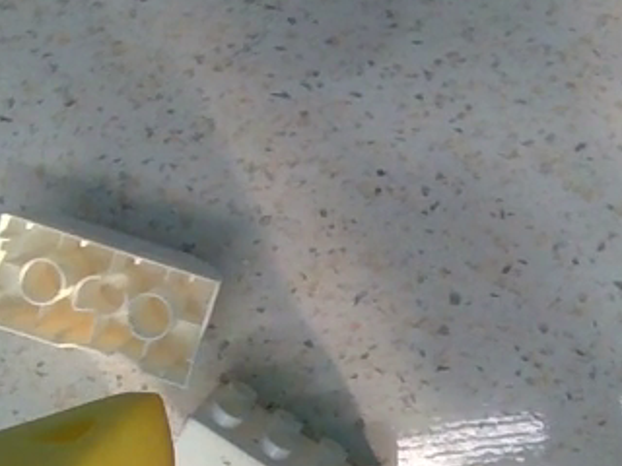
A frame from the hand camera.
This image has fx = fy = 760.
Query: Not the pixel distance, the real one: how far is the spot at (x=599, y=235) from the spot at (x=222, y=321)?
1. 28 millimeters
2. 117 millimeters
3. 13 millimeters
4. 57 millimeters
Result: 2
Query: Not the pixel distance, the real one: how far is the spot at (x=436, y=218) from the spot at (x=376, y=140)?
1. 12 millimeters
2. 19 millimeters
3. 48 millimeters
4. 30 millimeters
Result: 4
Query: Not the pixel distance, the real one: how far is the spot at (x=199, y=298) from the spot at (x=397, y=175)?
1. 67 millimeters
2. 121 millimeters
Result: 1
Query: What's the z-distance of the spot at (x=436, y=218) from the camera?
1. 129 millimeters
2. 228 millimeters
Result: 2
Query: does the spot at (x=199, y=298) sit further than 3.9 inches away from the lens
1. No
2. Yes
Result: 2
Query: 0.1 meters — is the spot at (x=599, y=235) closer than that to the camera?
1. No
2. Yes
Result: 1
